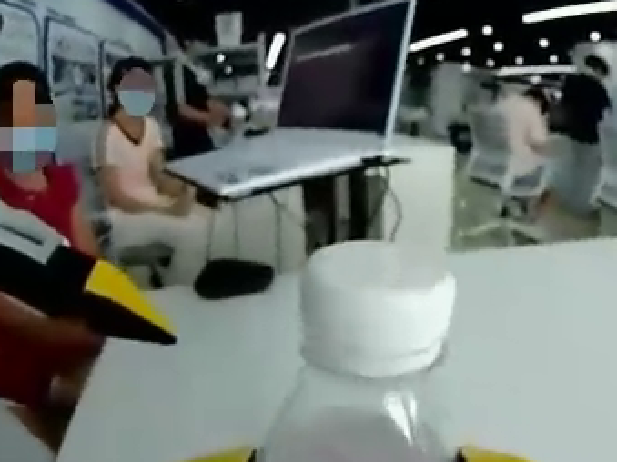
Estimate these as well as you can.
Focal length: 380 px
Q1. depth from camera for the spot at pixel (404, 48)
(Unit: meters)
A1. approximately 0.486 m

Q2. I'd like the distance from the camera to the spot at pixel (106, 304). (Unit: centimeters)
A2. approximately 14.9 cm

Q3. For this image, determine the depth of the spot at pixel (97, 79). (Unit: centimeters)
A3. approximately 268.7 cm

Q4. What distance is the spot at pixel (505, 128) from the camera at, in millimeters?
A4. approximately 2156 mm

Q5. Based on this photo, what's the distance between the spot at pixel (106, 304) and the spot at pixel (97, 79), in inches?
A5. approximately 130.6 in

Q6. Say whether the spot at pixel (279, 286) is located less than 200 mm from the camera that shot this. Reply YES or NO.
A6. NO

